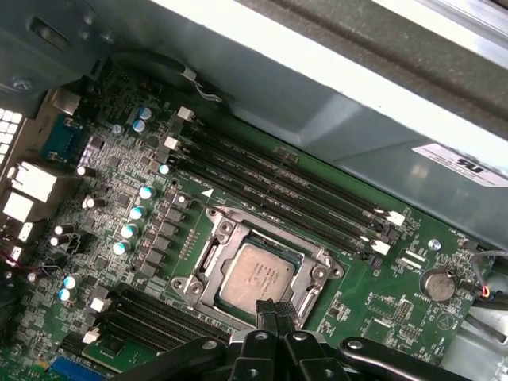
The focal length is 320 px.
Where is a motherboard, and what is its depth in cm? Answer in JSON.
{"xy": [196, 217], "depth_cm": 21.4}
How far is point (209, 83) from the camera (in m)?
0.17
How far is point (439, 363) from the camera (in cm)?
21.8
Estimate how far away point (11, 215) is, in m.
0.18
